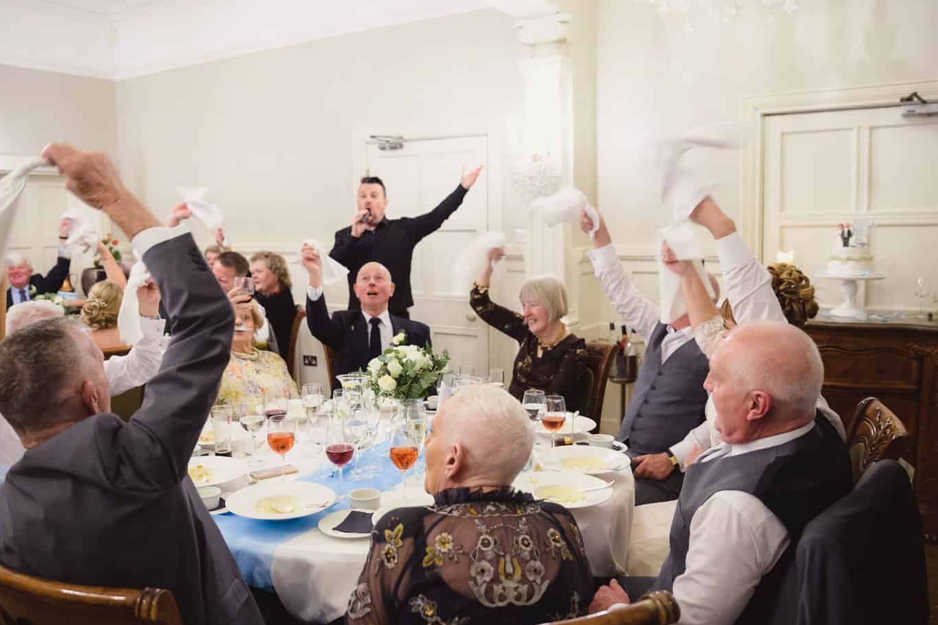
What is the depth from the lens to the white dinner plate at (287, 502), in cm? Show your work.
Opposite edges: (226, 499), (335, 499)
Actual size across the line of sight ≈ 27.5 cm
Size in the image = 335 - 226 = 109 px
Focal length ≈ 850 px
Distance from the camera = focal length · actual size / size in the image = 850 · 27.5 / 109 = 214.4 cm
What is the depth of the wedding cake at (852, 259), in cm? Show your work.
Opposite edges: (827, 262), (874, 262)
Actual size across the line of sight ≈ 24.2 cm
Size in the image = 874 - 827 = 47 px
Distance from the camera = focal length · actual size / size in the image = 850 · 24.2 / 47 = 437.7 cm
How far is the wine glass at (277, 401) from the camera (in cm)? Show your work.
Opposite edges: (270, 388), (270, 418)
Actual size across the line of sight ≈ 9.3 cm
Size in the image = 418 - 388 = 30 px
Distance from the camera = focal length · actual size / size in the image = 850 · 9.3 / 30 = 263.5 cm
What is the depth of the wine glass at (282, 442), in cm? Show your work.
Opposite edges: (286, 415), (282, 477)
Actual size across the line of sight ≈ 16.7 cm
Size in the image = √((286 - 282)² + (477 - 415)²) = 62 px
Distance from the camera = focal length · actual size / size in the image = 850 · 16.7 / 62 = 229.0 cm
